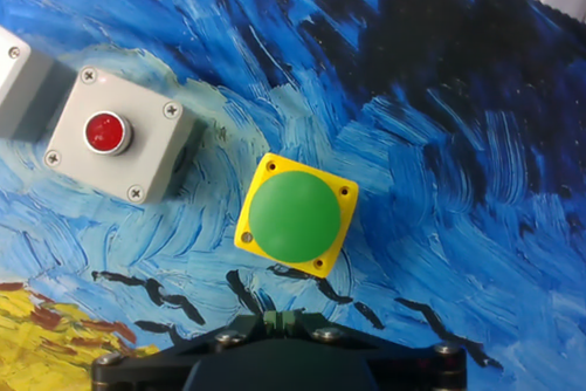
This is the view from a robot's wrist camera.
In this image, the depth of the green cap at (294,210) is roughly 341 millimetres.
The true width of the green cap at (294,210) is 58 millimetres.
